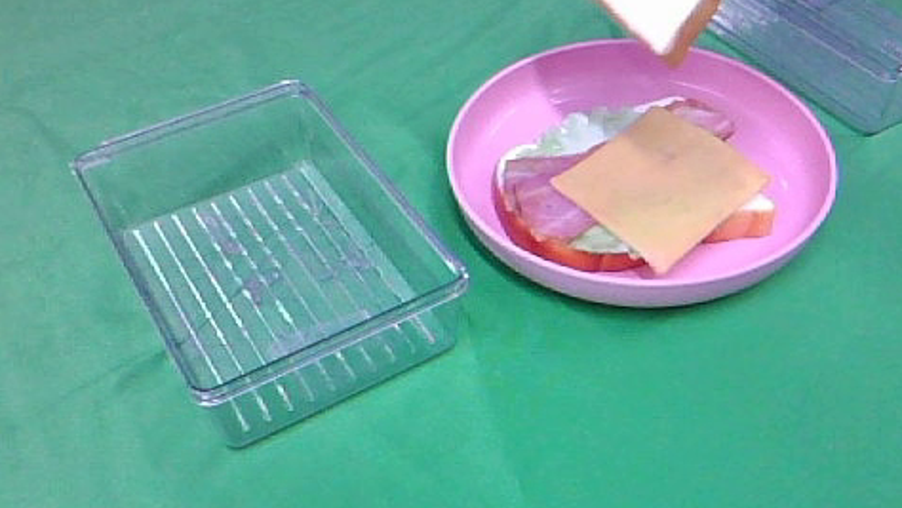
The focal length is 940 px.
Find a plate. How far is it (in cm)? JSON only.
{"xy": [550, 84], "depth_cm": 57.9}
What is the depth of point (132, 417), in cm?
44.4
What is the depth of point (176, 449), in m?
0.432
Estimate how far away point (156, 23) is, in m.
0.670
